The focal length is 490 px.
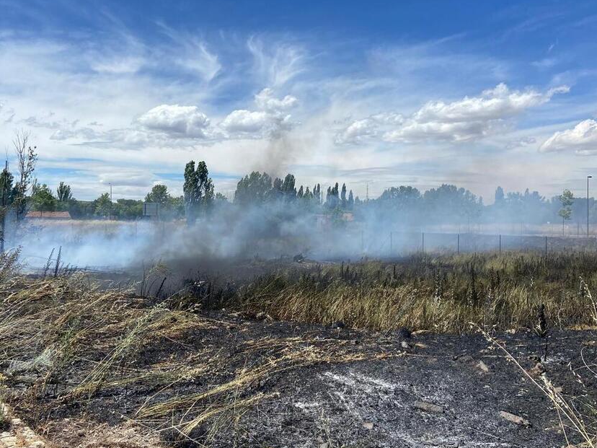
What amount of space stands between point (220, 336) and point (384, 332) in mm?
2565

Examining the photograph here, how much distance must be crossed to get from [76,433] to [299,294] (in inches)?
235

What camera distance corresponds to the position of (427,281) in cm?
1125

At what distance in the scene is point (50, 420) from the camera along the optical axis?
413 centimetres

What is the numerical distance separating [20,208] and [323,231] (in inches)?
846

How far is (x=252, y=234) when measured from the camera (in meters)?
27.0

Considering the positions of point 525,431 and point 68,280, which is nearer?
point 525,431

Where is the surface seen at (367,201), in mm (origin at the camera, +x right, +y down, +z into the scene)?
(7405, -2396, 53668)

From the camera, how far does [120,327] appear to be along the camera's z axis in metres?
6.95

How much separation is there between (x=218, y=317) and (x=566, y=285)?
7.48 meters

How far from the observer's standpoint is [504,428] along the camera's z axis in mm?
4169

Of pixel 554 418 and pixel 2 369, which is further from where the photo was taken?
pixel 2 369

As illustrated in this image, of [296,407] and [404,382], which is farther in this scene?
[404,382]

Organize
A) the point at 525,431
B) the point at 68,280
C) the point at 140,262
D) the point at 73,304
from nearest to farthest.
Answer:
the point at 525,431
the point at 73,304
the point at 68,280
the point at 140,262

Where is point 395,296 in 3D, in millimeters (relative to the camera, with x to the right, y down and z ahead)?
(1795, 1341, 9234)

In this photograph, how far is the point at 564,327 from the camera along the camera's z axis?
834cm

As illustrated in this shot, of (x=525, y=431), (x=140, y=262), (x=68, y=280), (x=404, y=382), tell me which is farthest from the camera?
(x=140, y=262)

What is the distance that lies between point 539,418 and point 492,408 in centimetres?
39

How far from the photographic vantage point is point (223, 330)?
299 inches

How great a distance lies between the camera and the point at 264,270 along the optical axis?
16.8 metres

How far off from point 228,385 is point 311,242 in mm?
26128

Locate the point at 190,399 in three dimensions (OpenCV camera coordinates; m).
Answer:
(-0.99, 1.61, 4.49)

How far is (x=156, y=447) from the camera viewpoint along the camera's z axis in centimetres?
366
